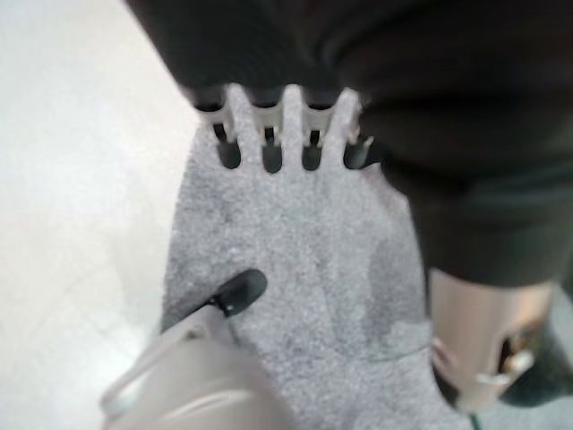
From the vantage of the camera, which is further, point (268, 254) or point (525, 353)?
point (268, 254)

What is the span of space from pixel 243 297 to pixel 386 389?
0.38 meters

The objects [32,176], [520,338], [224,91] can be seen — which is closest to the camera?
[520,338]

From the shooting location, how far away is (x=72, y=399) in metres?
0.55

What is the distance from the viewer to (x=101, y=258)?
1.987ft

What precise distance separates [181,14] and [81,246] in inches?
27.13

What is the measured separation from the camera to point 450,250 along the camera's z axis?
0.07m

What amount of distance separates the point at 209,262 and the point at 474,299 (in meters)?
0.61

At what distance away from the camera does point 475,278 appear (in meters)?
0.07

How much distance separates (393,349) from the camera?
2.137ft

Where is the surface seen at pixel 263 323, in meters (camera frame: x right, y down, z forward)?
(-0.065, 0.206, 0.626)

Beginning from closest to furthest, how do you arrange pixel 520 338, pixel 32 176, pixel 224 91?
pixel 520 338, pixel 224 91, pixel 32 176

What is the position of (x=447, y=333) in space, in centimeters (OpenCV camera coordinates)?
(5.4, 3.5, 9.8)

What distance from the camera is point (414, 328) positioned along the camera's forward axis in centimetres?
67.1

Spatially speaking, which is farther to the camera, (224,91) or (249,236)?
(249,236)

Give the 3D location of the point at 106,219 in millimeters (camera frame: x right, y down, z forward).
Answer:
(-410, -28, 622)

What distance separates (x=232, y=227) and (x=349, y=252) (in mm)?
290

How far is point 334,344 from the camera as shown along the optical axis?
2.073 feet

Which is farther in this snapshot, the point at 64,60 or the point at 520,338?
the point at 64,60

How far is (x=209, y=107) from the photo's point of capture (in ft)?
0.40

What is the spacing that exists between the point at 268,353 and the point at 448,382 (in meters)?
0.56

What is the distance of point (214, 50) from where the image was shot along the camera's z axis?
0.256 ft

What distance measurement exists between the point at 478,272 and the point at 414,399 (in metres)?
0.72
